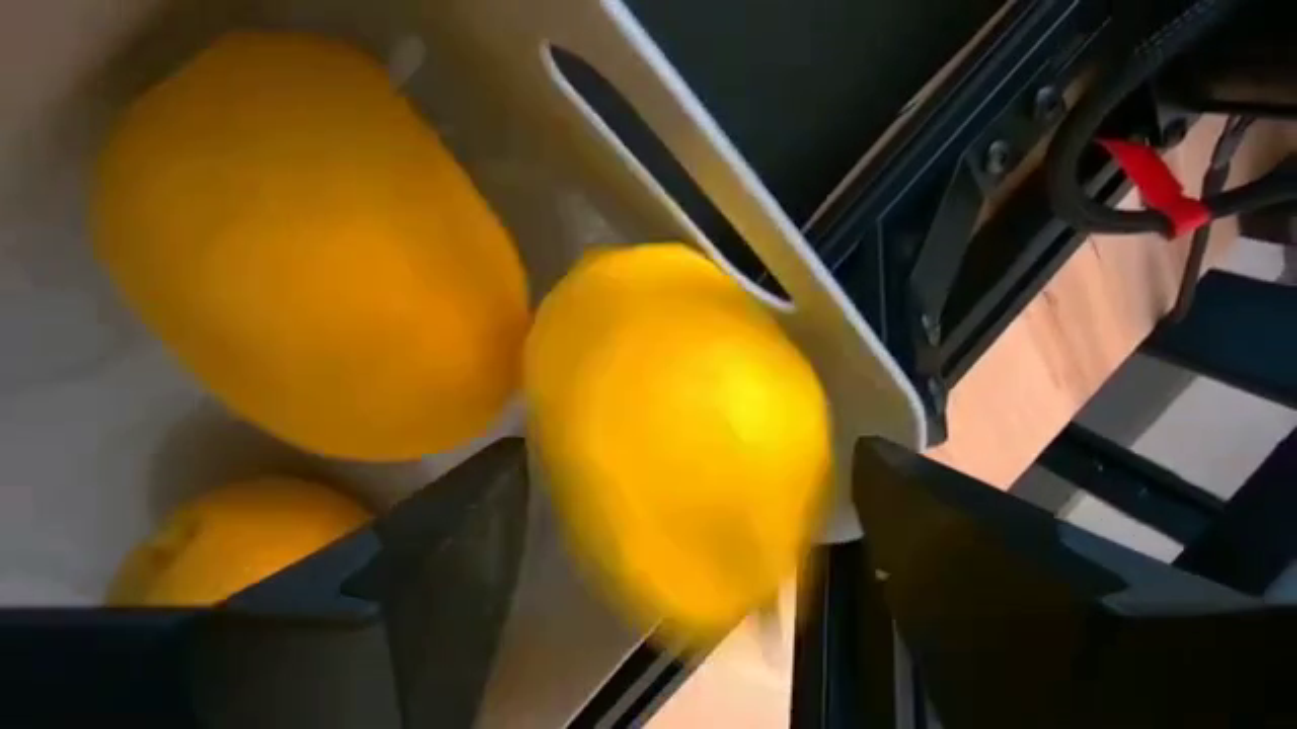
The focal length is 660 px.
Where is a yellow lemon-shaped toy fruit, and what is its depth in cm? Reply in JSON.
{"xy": [679, 424], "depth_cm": 8.4}
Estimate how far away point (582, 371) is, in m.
0.088
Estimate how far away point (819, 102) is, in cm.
17.7
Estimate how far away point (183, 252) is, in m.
0.092
